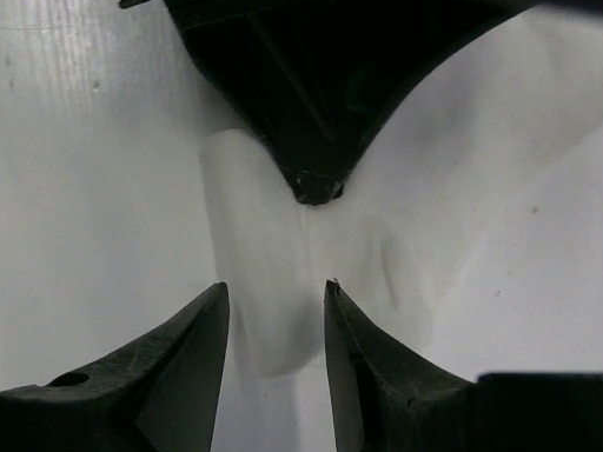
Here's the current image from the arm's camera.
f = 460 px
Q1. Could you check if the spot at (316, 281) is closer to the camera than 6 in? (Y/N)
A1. N

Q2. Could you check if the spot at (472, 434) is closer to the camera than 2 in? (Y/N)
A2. Y

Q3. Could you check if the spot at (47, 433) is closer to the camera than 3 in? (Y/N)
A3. Y

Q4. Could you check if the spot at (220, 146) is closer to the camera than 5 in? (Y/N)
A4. N

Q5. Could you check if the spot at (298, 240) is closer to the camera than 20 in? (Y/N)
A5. Y

